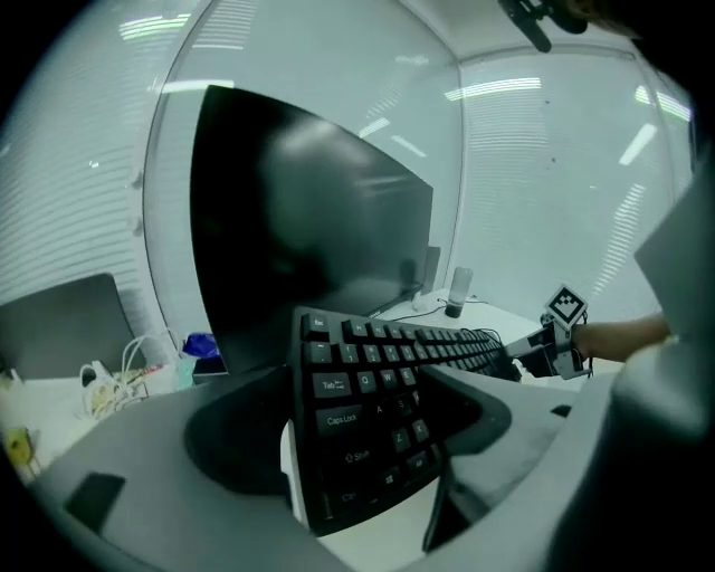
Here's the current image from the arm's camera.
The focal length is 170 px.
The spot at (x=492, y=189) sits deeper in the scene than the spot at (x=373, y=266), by 13.2 inches.
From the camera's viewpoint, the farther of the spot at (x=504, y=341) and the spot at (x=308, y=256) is the spot at (x=504, y=341).
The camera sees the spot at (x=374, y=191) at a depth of 12.0 inches.
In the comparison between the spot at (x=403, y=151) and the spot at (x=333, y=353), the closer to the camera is the spot at (x=333, y=353).
